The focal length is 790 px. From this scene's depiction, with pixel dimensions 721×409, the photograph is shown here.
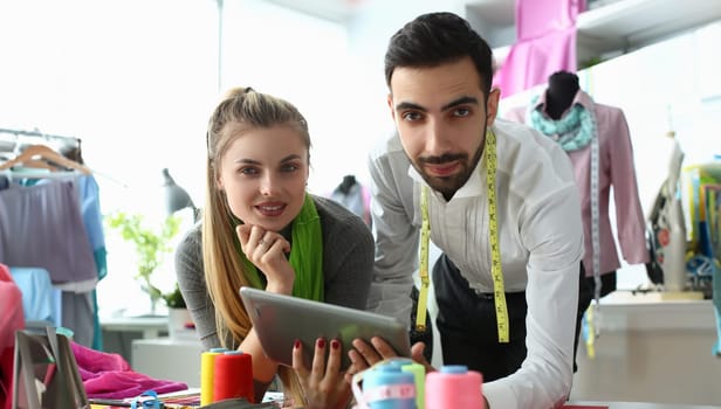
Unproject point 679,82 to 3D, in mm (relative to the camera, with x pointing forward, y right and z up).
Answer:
(3342, 1357, 520)

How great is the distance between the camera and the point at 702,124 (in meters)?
3.36

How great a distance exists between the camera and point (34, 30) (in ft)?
12.8

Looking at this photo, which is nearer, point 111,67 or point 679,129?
point 679,129

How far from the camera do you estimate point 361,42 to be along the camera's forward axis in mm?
5215

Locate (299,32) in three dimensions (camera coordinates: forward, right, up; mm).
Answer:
(5164, -404, 1135)

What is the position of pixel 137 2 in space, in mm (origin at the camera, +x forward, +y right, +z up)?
(4312, -1224, 1109)

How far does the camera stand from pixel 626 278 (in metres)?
3.62

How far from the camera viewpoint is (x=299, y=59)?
514cm

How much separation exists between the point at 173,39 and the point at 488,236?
3196 mm

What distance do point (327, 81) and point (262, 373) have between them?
3887 mm

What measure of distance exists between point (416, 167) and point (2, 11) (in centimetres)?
298

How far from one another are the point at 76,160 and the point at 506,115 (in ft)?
6.44

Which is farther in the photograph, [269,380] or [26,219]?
[26,219]

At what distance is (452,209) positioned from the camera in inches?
70.7

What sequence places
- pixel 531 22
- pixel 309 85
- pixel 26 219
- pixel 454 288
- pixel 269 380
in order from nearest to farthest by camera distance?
pixel 269 380 → pixel 454 288 → pixel 26 219 → pixel 531 22 → pixel 309 85

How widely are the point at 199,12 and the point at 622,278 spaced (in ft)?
9.31

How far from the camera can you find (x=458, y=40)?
5.13ft

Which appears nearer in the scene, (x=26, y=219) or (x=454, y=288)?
(x=454, y=288)

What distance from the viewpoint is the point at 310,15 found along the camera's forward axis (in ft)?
17.2

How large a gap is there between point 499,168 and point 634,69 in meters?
2.05

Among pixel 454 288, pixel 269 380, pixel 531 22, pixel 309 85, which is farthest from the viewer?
pixel 309 85

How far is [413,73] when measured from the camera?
1.52 metres
